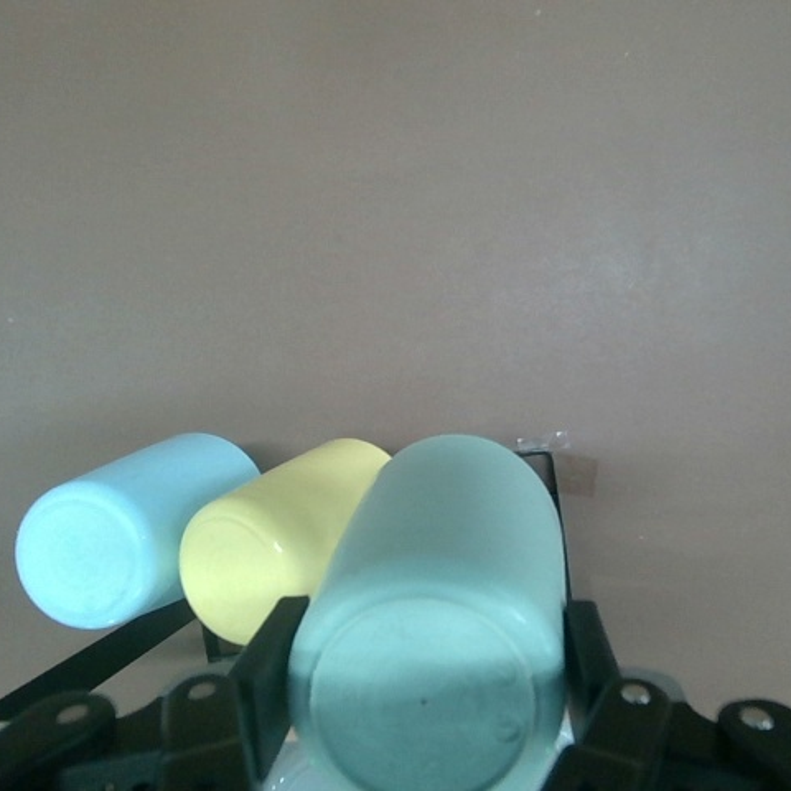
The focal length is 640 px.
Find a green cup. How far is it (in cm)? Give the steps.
Location: (429, 633)
Edges: (307, 613), (562, 613)
Size in the image = 562 - 307 = 255 px
Physical size ≈ 5.2 cm
Depth = focal length × physical size / size in the image = 640 × 5.2 / 255 = 13.1 cm
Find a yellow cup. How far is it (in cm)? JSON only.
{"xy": [274, 538], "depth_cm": 23.1}
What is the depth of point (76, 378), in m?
0.41
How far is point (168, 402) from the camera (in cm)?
40.1
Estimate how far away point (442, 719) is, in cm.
12.2
